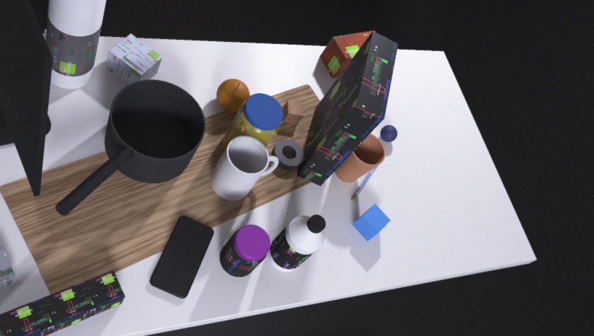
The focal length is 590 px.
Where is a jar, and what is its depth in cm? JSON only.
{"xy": [244, 250], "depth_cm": 100.2}
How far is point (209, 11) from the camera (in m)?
2.65
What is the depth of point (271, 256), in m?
1.11
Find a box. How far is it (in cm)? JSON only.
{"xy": [349, 109], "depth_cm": 104.7}
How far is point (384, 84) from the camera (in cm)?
107.5
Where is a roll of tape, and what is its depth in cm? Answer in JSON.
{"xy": [291, 148], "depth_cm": 124.7}
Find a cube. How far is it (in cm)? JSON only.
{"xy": [371, 222], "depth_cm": 119.5}
